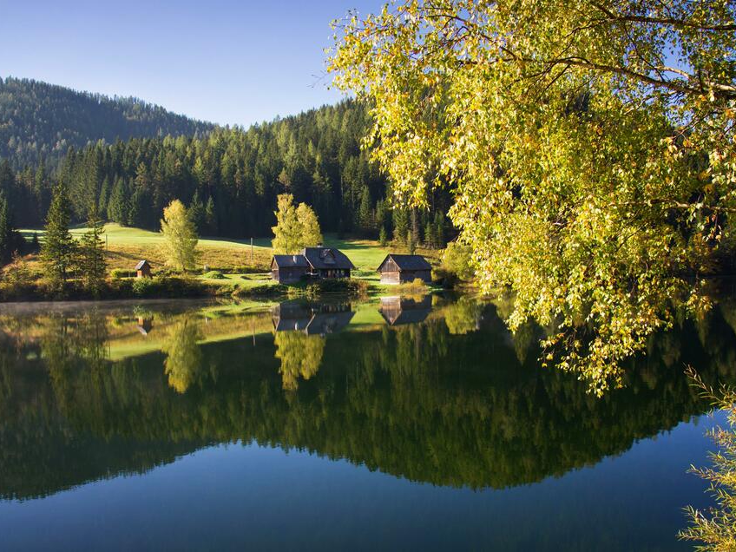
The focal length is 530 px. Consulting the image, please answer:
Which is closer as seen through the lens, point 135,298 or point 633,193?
point 633,193

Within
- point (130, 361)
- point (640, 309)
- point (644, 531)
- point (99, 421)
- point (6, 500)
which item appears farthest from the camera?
point (130, 361)

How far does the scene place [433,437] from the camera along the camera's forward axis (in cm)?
1686

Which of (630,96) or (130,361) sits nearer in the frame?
(630,96)

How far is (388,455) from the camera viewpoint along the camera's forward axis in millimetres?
15786

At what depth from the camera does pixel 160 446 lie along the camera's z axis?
56.3 feet

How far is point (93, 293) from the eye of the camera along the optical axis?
220 ft

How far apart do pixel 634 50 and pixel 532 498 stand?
10.1 meters

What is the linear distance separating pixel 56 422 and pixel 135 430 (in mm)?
3513

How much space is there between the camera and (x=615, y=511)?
1234cm

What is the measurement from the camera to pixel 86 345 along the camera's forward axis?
35300 millimetres

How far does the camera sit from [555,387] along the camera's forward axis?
21.9 meters

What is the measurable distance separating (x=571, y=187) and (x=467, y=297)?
59.4m

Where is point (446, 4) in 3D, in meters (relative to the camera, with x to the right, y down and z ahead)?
(1.18, -4.07, 7.95)

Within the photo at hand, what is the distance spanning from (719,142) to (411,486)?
10.6 m

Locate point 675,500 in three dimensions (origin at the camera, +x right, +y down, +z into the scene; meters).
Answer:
(7.36, 5.37, 12.82)

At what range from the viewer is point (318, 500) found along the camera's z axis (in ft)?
43.6

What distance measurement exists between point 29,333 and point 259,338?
1941cm

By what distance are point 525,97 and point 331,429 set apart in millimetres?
13139

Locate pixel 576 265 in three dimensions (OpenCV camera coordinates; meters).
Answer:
(3.58, -0.19, 9.15)

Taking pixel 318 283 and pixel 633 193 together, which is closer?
pixel 633 193

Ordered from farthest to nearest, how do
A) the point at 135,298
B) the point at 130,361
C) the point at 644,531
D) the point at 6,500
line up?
the point at 135,298, the point at 130,361, the point at 6,500, the point at 644,531

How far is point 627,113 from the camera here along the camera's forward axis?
9038 millimetres
